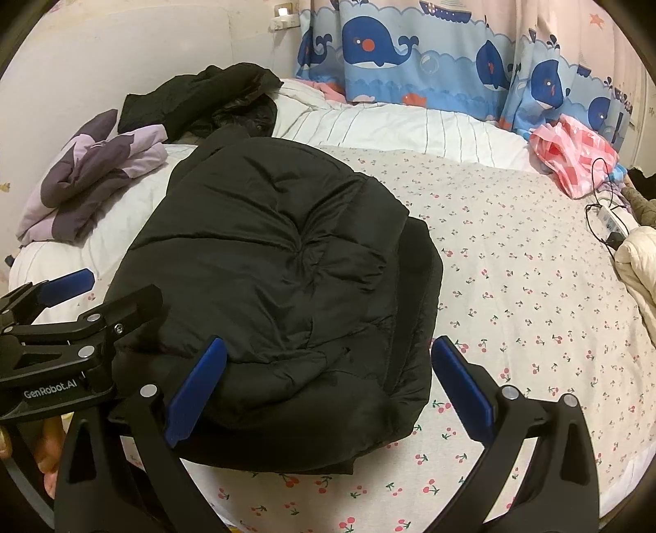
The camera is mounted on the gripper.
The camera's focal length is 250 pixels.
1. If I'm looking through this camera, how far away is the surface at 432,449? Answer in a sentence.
That's 0.197m.
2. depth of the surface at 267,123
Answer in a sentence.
I'd estimate 0.734m.
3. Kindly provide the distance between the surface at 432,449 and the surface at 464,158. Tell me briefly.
0.794m or so.
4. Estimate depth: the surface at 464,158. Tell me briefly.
Somewhere near 0.673m.
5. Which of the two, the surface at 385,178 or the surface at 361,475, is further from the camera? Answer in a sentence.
I think the surface at 385,178.
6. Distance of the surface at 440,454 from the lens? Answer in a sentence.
The surface at 440,454 sits about 0.192m away.
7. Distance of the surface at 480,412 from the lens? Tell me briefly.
0.062m or so.
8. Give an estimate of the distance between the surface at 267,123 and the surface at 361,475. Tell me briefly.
Approximately 0.908m.
